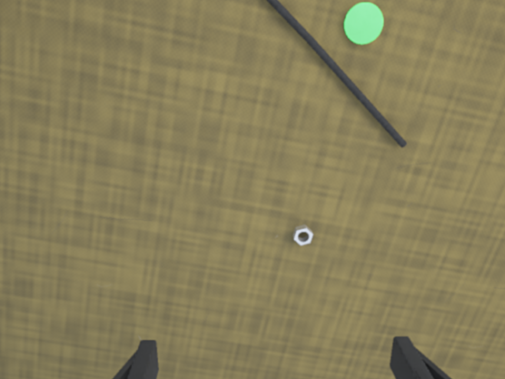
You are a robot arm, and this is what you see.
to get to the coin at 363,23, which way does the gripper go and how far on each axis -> Right by 5.0 centimetres / up by 10.3 centimetres / forward by 10.1 centimetres.
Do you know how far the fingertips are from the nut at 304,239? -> 10.6 centimetres.
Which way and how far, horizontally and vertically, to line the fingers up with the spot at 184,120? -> Left by 4.0 centimetres / up by 5.6 centimetres.
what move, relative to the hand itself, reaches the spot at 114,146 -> Left by 7.8 centimetres / up by 4.2 centimetres / forward by 10.4 centimetres.
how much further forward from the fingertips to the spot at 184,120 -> 10.4 centimetres.
